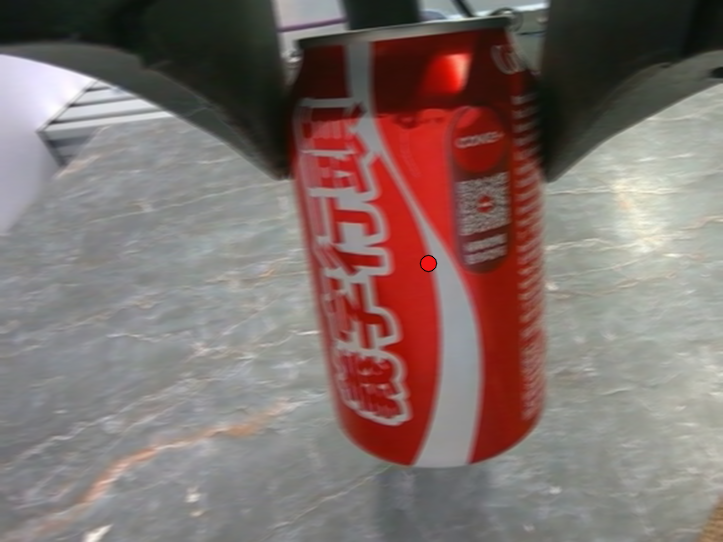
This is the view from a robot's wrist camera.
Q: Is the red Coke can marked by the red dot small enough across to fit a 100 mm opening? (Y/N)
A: Y
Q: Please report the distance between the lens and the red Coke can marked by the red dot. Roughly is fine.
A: 119 mm
